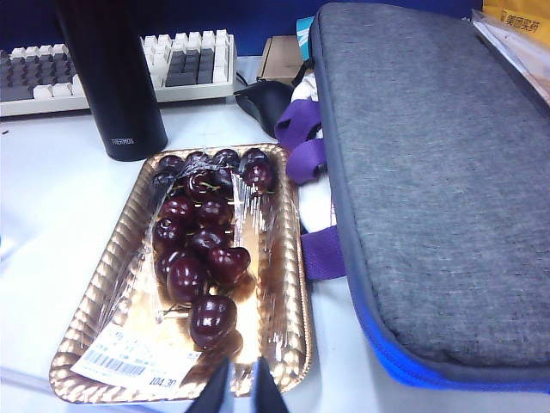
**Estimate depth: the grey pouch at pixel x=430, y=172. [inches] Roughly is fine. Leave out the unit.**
10

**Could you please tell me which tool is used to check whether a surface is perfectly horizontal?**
A spirit level.

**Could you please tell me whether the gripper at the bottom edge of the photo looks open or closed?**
The gripper looks slightly open, with a gap between its two dark fingertips.

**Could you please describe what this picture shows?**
A partly wrapped golden tray of dark fruit sits on a white desk beside a large grey fabric case with blue trim, with a black flask, a keyboard and a mouse behind it.

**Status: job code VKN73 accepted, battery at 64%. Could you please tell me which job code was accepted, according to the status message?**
The accepted job code is VKN73.

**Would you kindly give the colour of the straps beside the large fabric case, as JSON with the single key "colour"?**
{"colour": "purple"}

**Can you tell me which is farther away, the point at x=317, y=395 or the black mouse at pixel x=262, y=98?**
black mouse at pixel x=262, y=98

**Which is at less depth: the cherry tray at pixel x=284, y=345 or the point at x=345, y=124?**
cherry tray at pixel x=284, y=345

